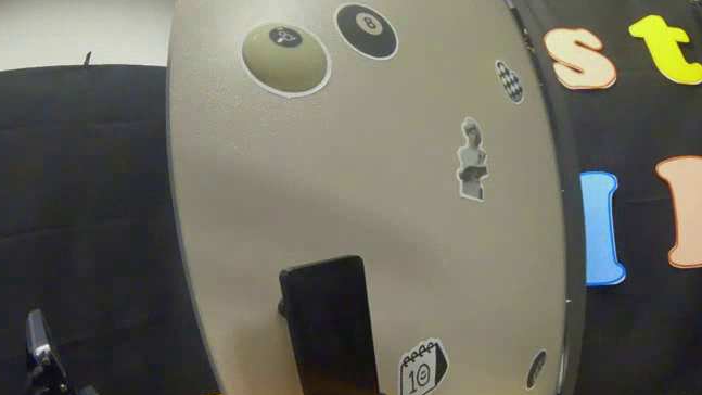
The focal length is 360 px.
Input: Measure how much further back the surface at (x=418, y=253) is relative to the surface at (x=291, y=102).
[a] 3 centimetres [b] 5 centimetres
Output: [a]
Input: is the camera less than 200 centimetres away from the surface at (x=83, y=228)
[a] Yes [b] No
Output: [a]
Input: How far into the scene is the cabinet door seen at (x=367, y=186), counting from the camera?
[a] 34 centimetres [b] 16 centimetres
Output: [b]
